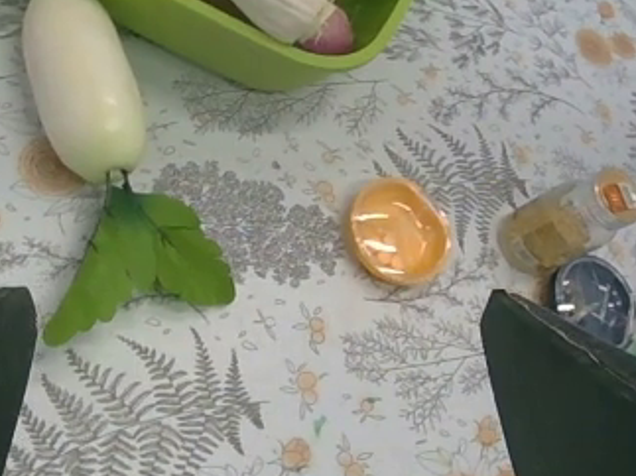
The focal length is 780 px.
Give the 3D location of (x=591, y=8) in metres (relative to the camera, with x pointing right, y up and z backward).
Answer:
(0.252, 0.212, -0.723)

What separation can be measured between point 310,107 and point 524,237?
0.176 metres

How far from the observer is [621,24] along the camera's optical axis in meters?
0.734

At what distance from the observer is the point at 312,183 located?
1.708 ft

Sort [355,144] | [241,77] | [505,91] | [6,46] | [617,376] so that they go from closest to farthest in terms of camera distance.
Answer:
1. [617,376]
2. [6,46]
3. [241,77]
4. [355,144]
5. [505,91]

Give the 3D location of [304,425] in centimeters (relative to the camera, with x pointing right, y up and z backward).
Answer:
(-0.9, -11.1, -46.0)

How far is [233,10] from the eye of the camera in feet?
1.460

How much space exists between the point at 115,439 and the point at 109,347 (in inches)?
1.97

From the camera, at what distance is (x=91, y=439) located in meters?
0.404

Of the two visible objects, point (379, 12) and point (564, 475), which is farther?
point (379, 12)

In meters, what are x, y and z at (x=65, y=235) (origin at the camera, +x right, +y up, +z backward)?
(-0.145, 0.002, -0.434)

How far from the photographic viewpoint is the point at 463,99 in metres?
0.609

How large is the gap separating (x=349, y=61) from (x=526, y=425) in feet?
1.190

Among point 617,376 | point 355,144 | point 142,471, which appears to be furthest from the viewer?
point 355,144

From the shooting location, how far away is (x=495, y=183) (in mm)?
594

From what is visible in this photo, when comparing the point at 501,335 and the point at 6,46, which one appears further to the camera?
the point at 6,46

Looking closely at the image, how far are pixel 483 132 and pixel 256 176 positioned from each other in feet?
0.661

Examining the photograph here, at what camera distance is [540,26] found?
0.682 m

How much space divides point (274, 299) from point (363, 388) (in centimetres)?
7.8

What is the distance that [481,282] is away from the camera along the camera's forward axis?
0.555 metres

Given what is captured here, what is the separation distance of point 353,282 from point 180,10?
0.202 meters

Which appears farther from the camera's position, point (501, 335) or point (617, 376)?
point (501, 335)

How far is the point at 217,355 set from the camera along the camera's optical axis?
45.1 centimetres
